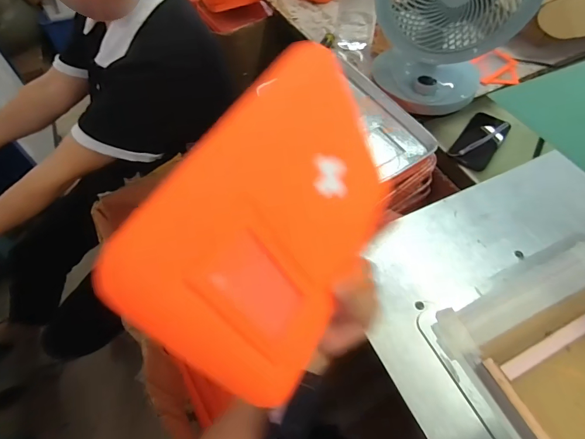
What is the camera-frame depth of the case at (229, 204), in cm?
27.7
